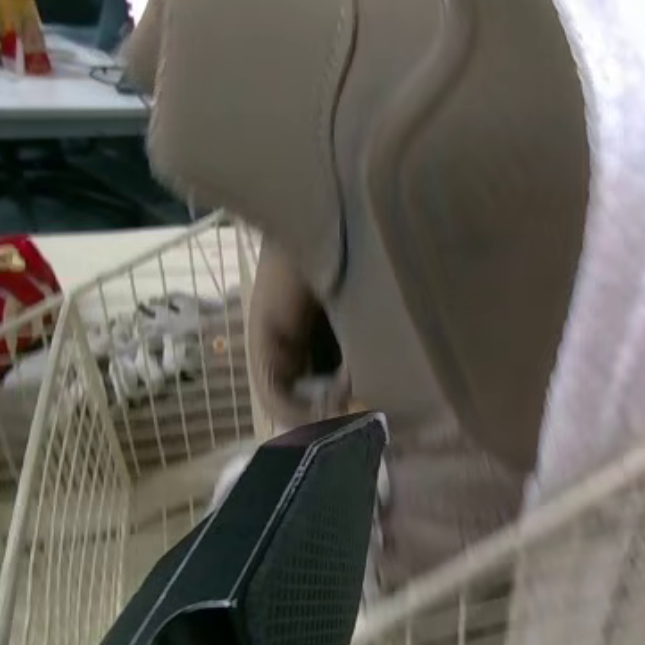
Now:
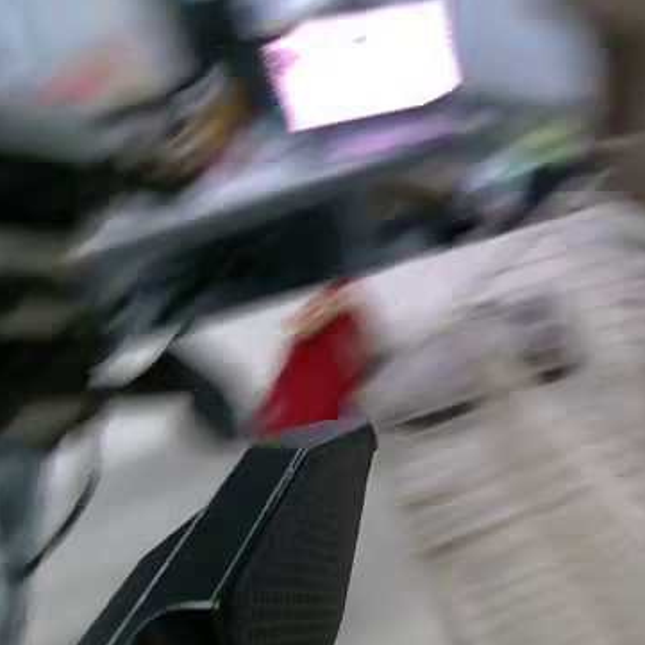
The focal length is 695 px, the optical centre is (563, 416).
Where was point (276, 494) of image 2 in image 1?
on the gripper
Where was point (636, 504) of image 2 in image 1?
hidden
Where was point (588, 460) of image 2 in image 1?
hidden
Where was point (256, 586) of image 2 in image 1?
on the gripper
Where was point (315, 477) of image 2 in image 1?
on the gripper
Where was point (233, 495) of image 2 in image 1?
on the gripper
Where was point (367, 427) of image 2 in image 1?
on the gripper
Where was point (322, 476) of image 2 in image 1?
on the gripper
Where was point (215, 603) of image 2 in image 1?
on the gripper
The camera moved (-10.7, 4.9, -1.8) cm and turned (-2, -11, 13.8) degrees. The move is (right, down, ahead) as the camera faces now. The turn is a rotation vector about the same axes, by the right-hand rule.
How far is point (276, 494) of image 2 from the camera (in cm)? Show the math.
Same point in image 1: it moves with the camera, so can't triangulate
Depth ≈ 7.0 cm
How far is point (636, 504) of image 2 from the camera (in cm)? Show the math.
Same point in image 1: hidden, so can't triangulate
Depth ≈ 38.8 cm
